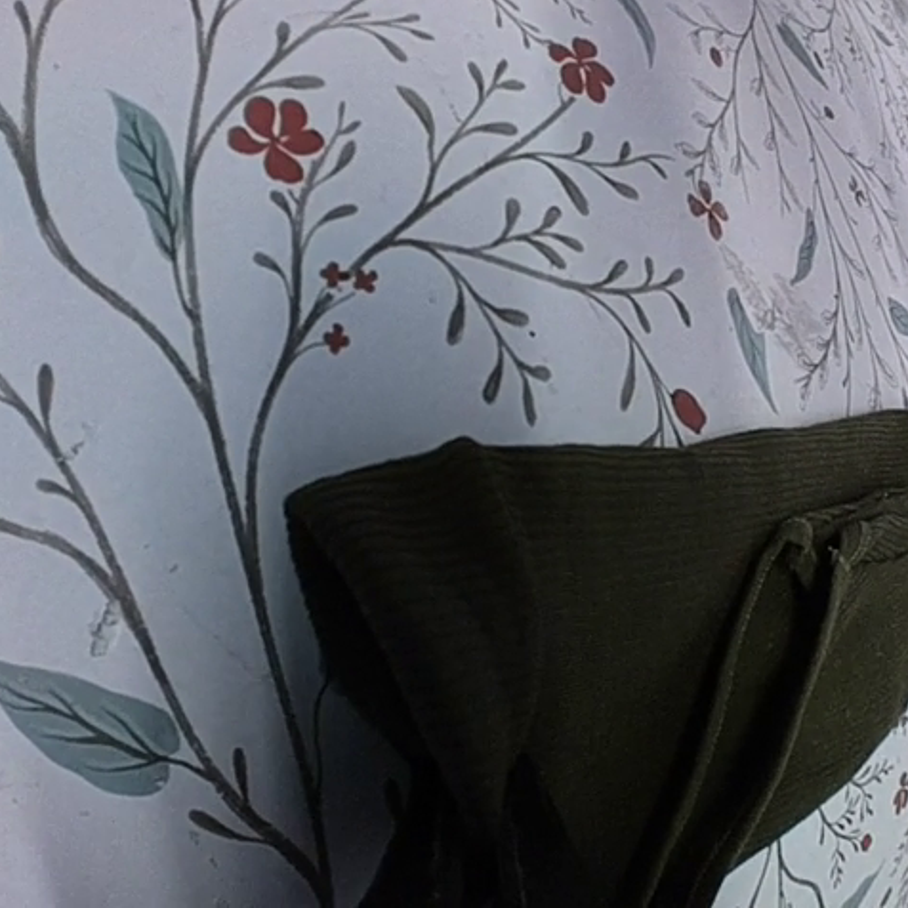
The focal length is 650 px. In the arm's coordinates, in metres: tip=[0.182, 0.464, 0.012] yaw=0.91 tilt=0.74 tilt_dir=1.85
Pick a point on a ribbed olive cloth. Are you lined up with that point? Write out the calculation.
Ribbed olive cloth: at (630, 655)
Where the gripper would land if lowered straight down: (464, 768)
Offset right in the image ~ 0.030 m
Offset up in the image ~ 0.017 m
Image right, in the arm's axes = (cos(yaw), sin(yaw)) = (cos(0.91), sin(0.91)) = (0.614, 0.790)
Image up, in the arm's axes = (-sin(yaw), cos(yaw)) = (-0.790, 0.614)
Move = offset right * image right + offset up * image up = 0.030 * (0.614, 0.790) + 0.017 * (-0.790, 0.614) = (0.005, 0.034) m
Goal = tip + move = (0.182, 0.464) + (0.005, 0.034) = (0.187, 0.498) m
Length of the move = sqrt(0.005**2 + 0.034**2) = 0.034 m
Lined up (within 0.02 m)? 0.034 >= 0.02, so no
